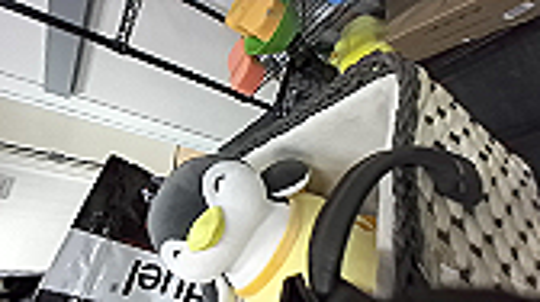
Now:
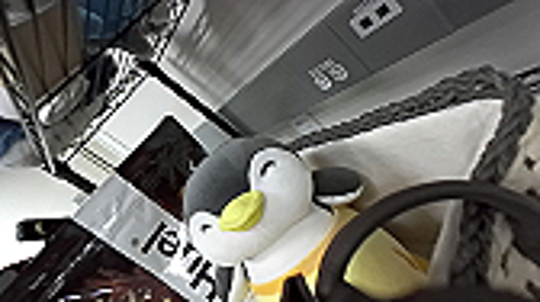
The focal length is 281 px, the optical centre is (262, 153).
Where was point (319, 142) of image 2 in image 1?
[262, 143]
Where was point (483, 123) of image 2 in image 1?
[387, 96]
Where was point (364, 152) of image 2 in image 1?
[303, 141]
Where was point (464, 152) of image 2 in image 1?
[381, 124]
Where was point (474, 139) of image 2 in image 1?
[384, 111]
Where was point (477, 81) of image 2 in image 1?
[373, 63]
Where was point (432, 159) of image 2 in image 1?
[358, 133]
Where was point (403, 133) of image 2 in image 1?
[329, 119]
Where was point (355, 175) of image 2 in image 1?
[301, 164]
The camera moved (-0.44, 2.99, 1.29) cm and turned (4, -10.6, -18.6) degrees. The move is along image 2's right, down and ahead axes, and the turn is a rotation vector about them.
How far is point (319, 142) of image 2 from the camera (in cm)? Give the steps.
Match in image 1: (262, 143)
Lens distortion: small
With the camera's turn undone = (262, 143) rotated by (-4, 10.6, 18.6) degrees = (314, 171)
Shift in y = 171 − 142 = 29 px
Pixels from centre = 171 − 153 = 18 px
Depth = (focal length × move down − pixels from centre × move ahead) ÷ shift = (281 × 2.99 − 18 × 1.29) ÷ 29 = (840.19 − 23.22) ÷ 29 = 816.97 ÷ 29 = 28.2 cm
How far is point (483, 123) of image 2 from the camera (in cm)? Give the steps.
Match in image 1: (387, 96)
Lens distortion: small
With the camera's turn undone = (387, 96) rotated by (-4, 10.6, 18.6) degrees = (464, 167)
Shift in y = 167 − 123 = 44 px
Pixels from centre = 167 − 153 = 14 px
Depth = (focal length × move down − pixels from centre × move ahead) ÷ shift = (281 × 2.99 − 14 × 1.29) ÷ 44 = (840.19 − 18.06) ÷ 44 = 822.13 ÷ 44 = 18.7 cm
